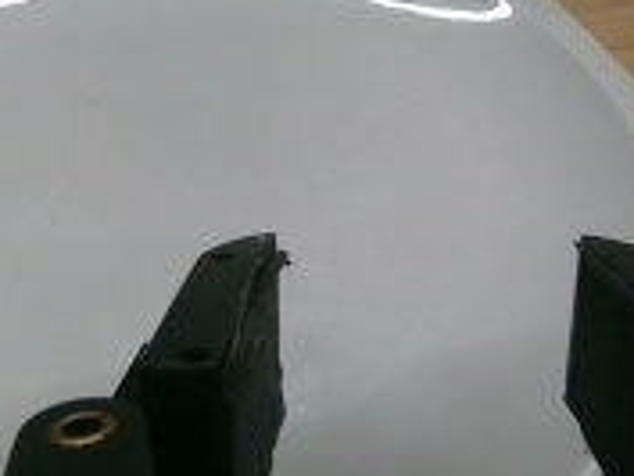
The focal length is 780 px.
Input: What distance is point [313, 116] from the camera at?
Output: Roughly 195 mm.
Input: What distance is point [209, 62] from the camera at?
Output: Roughly 205 mm.
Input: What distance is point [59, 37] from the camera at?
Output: Roughly 206 mm.
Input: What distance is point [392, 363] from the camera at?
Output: Roughly 149 mm.
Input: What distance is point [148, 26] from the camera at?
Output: Roughly 212 mm.
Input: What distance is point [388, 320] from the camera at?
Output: Roughly 156 mm.
